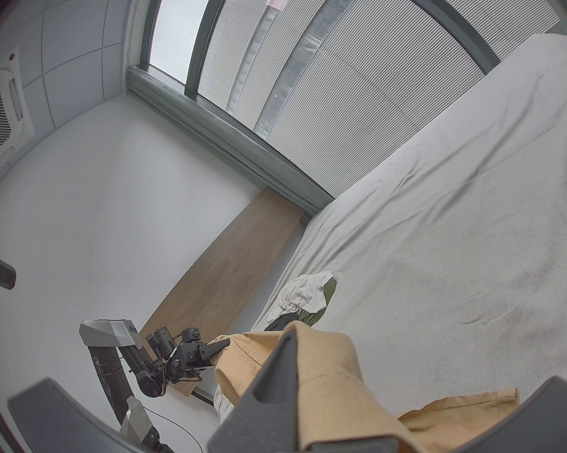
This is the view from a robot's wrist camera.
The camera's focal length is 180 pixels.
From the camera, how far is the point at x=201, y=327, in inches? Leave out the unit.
34.1
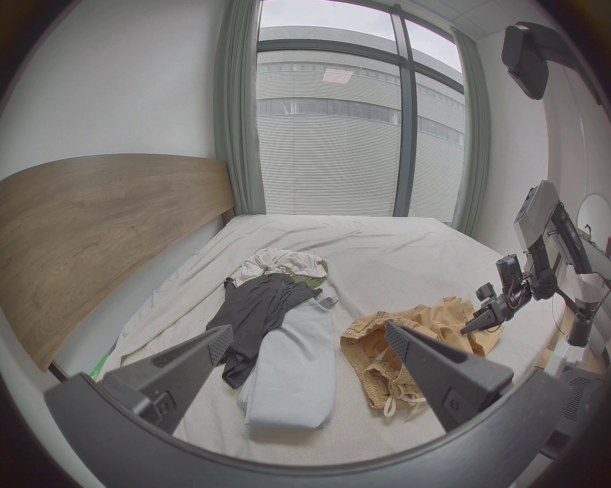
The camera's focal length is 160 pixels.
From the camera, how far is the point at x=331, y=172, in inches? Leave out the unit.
55.1
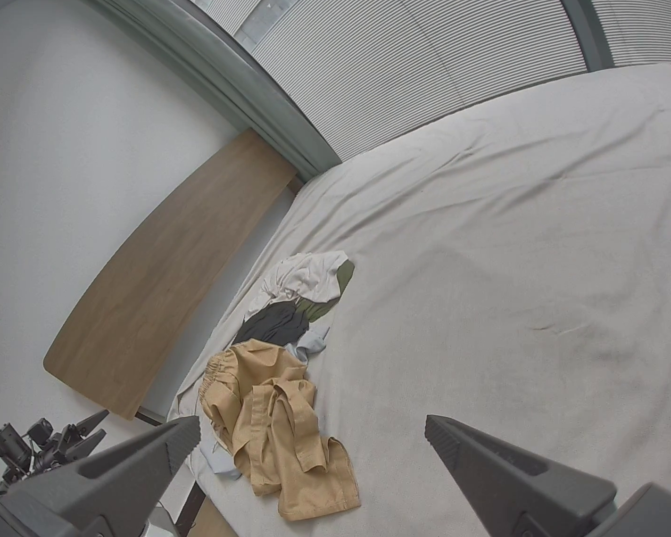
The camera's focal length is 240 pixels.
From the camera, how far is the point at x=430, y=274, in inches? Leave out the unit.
17.0
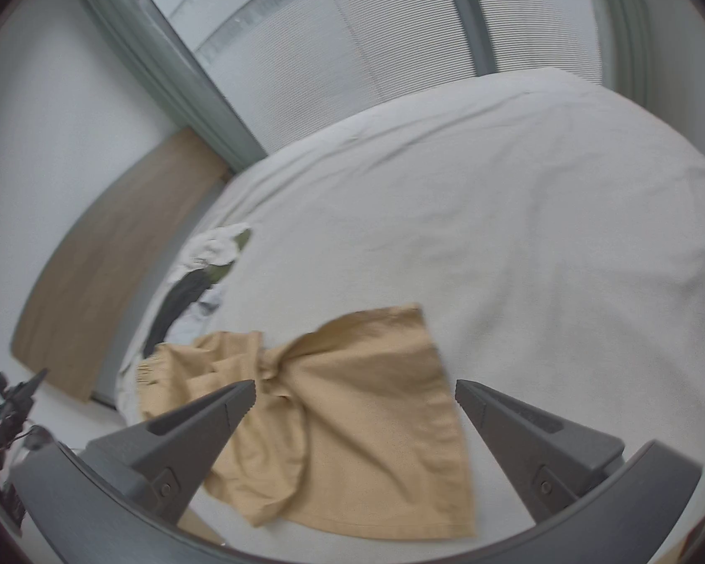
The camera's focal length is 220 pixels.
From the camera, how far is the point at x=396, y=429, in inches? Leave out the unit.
6.7
